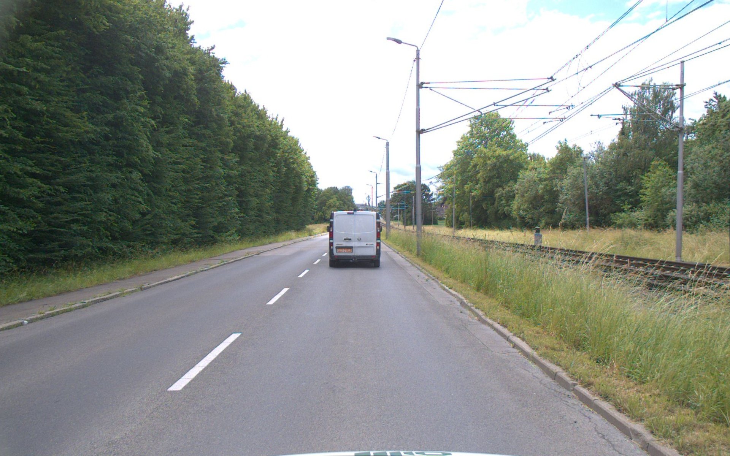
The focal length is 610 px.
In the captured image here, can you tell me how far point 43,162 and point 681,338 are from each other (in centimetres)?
1714

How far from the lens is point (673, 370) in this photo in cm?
531

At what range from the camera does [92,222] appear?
2078 centimetres

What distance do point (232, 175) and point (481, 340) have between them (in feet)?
121

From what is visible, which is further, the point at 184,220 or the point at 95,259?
the point at 184,220

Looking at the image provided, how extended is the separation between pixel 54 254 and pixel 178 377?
14.4 metres

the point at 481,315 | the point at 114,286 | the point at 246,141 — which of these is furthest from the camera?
the point at 246,141

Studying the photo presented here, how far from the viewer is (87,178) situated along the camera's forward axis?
64.8 ft

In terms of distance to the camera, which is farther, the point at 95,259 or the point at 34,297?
the point at 95,259

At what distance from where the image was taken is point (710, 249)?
2821 centimetres

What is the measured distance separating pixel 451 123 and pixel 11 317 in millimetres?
19998

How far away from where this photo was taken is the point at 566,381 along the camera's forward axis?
19.9 feet

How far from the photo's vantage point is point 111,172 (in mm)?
23257

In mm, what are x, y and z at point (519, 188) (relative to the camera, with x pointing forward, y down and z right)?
(74977, -4150, 18167)

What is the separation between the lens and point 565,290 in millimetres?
8152

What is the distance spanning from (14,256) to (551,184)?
6036 cm

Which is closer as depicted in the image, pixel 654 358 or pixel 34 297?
pixel 654 358

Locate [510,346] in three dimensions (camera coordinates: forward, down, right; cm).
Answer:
(788, 149, 180)

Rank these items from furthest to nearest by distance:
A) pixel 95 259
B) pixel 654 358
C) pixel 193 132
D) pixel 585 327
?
pixel 193 132 > pixel 95 259 > pixel 585 327 > pixel 654 358

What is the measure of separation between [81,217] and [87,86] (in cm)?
446

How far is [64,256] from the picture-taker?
1844 centimetres

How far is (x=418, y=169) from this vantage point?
26493 mm

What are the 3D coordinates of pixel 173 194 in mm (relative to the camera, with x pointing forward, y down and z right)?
(28294, -1299, -9112)
